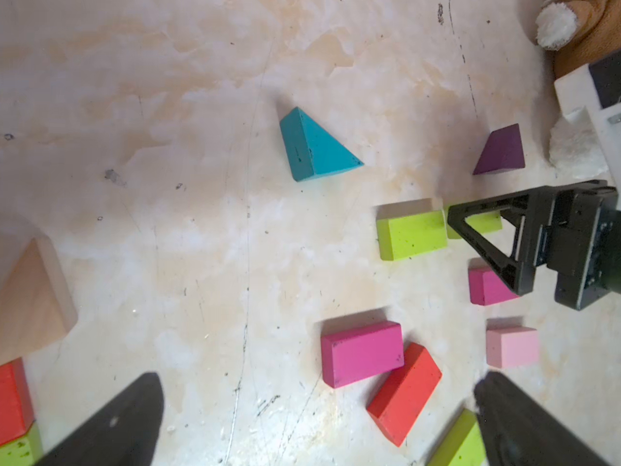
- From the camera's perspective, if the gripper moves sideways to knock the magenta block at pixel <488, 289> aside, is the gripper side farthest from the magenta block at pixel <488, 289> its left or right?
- Left
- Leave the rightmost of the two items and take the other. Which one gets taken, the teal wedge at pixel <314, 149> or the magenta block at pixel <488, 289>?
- The teal wedge
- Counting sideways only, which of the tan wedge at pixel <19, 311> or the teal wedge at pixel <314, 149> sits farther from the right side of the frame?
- The tan wedge
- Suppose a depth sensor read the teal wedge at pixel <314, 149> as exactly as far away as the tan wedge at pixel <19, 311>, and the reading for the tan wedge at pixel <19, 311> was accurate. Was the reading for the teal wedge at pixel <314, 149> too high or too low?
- Too low
